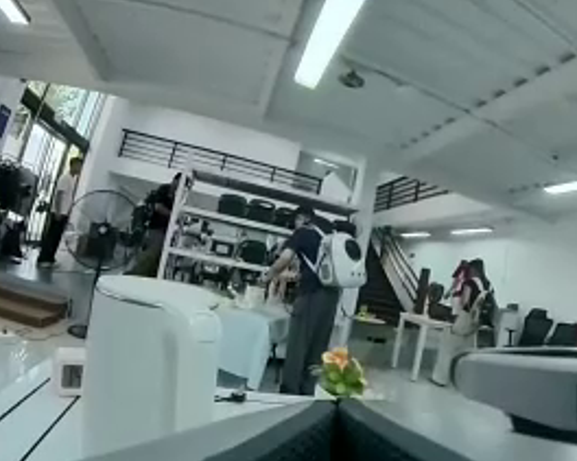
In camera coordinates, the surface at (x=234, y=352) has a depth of 235.1 cm.
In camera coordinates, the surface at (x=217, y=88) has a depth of 352.9 cm.
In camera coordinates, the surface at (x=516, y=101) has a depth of 219.4 cm.
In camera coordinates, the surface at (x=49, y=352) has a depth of 228.5 cm.
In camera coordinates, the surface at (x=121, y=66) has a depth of 336.7 cm.
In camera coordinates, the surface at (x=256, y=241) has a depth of 334.5 cm.
